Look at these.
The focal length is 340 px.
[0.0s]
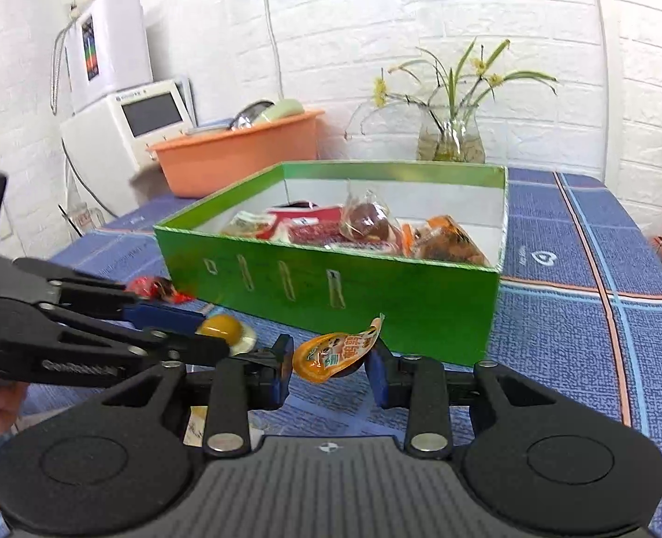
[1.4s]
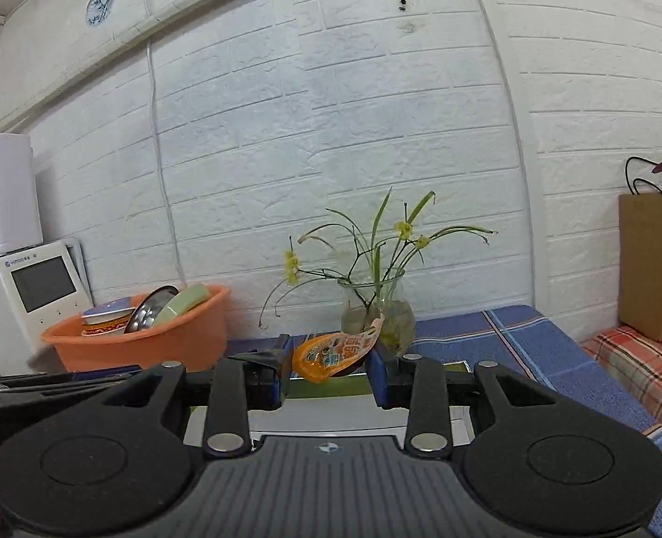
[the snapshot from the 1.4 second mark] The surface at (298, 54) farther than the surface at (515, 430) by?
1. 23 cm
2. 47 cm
2
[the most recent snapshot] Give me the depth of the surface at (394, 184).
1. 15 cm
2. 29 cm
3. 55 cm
3
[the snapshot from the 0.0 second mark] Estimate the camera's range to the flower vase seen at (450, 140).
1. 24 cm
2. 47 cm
2
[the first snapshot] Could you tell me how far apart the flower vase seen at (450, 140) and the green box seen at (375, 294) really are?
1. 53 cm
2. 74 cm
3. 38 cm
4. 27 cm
3
